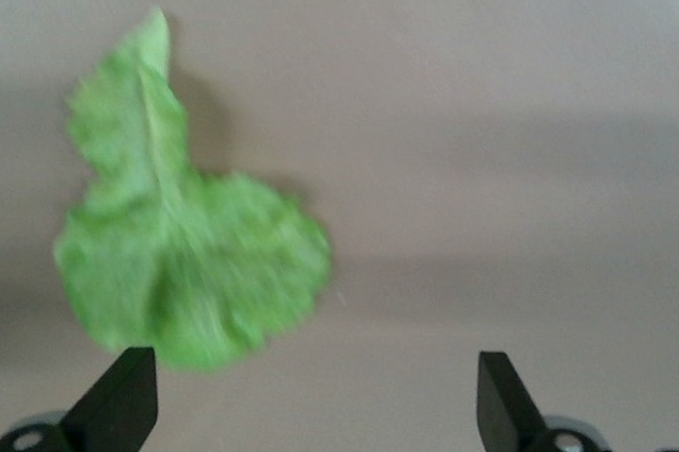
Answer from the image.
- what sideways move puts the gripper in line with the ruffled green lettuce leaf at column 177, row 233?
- 0.073 meters to the left to line up with the ruffled green lettuce leaf at column 177, row 233.
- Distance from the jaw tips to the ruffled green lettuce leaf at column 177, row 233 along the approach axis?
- Still 0.097 meters.
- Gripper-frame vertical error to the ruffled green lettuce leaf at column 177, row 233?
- Offset is 0.016 meters up.
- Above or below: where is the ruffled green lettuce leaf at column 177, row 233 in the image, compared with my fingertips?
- The ruffled green lettuce leaf at column 177, row 233 appears above the fingertips in the image.
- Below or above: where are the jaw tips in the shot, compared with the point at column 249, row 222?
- In the shot, the jaw tips are below the point at column 249, row 222.
